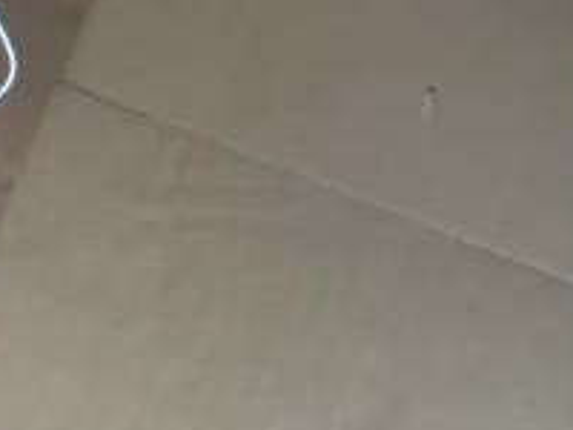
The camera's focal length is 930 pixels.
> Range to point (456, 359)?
around 91.4 cm
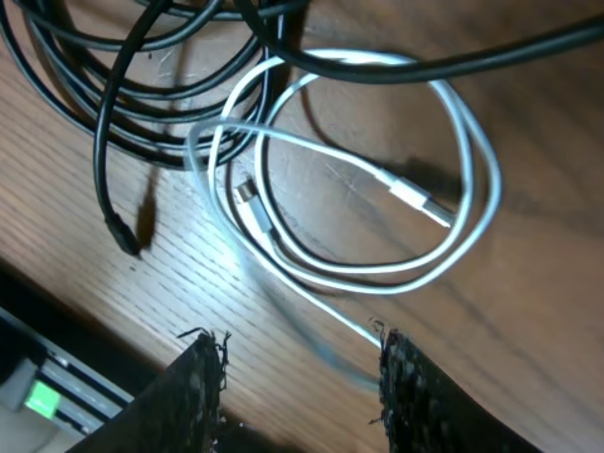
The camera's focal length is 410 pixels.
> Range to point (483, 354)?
around 18.9 cm
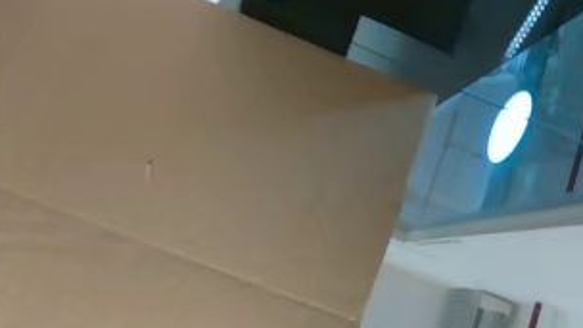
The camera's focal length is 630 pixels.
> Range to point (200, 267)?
around 99.3 cm
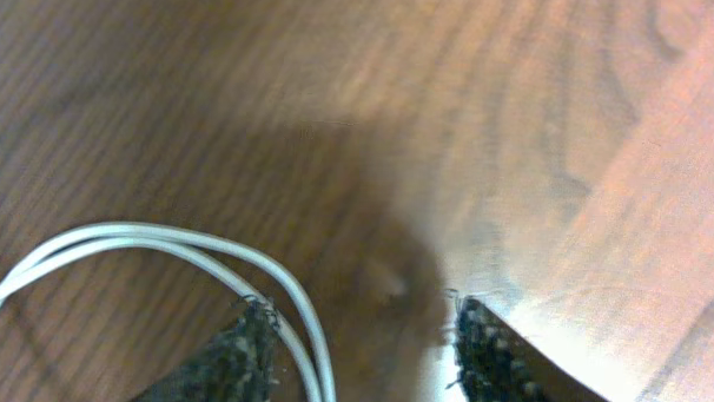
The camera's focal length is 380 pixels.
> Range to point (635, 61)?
around 11.4 cm
